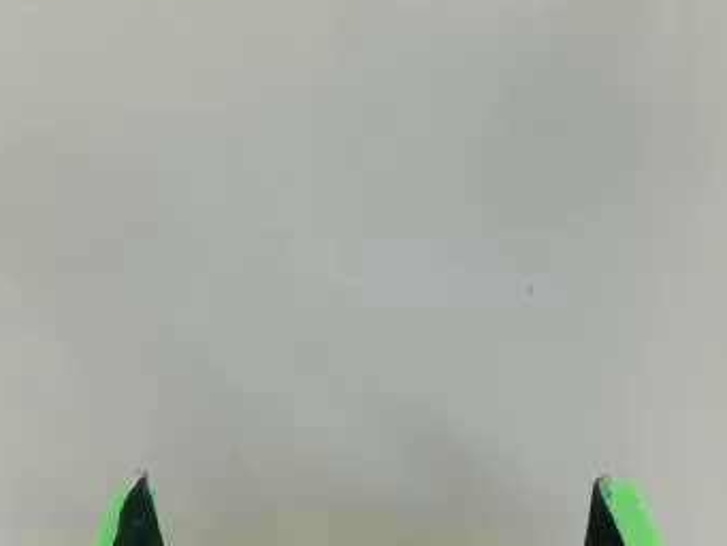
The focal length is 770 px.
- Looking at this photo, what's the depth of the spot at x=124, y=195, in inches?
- Roughly 10 inches.
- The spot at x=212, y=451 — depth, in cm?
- Somewhere near 24 centimetres.
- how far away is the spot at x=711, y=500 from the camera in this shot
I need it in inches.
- 10 inches from the camera.
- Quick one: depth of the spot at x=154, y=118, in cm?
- The depth is 26 centimetres.
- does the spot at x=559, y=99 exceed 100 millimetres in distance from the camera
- yes
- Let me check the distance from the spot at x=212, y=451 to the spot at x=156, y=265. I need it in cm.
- 6 centimetres
